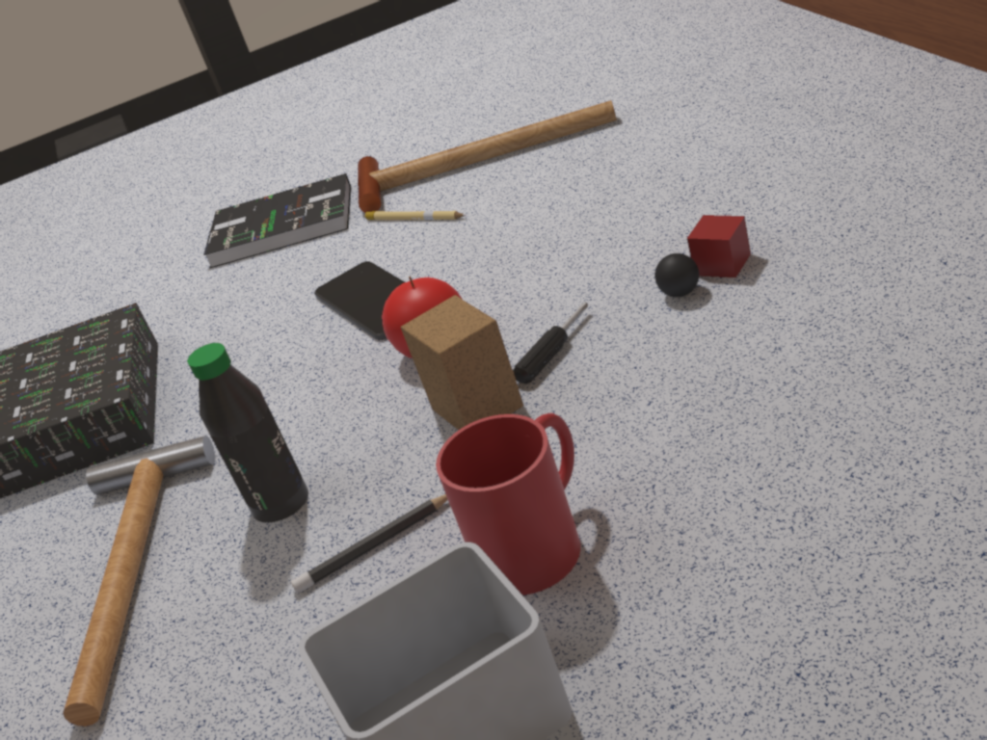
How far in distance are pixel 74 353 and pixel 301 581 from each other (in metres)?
0.44

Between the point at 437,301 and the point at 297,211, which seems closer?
the point at 437,301

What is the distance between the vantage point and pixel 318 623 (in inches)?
32.92

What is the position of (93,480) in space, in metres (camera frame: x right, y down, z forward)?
(-0.354, 0.098, 1.028)

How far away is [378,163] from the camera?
1.45m

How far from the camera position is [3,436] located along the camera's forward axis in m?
1.06

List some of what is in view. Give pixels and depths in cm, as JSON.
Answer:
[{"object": "book", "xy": [279, 221], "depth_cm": 137.3}, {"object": "pen", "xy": [413, 215], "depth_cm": 131.4}]

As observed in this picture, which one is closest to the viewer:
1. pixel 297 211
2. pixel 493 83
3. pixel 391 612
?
pixel 391 612

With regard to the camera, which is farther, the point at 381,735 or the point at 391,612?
the point at 391,612

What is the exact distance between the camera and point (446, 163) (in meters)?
1.39

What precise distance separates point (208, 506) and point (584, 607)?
0.37 metres

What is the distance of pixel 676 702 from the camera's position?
69.9 centimetres

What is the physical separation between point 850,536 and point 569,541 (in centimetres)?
18.7

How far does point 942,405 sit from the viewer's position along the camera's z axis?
0.84 meters

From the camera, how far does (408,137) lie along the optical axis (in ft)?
5.00

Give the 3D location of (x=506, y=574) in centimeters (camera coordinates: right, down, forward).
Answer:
(0.9, 14.0, 79.4)

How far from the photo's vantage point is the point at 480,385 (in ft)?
3.10

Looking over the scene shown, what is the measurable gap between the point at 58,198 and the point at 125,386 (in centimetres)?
73.1
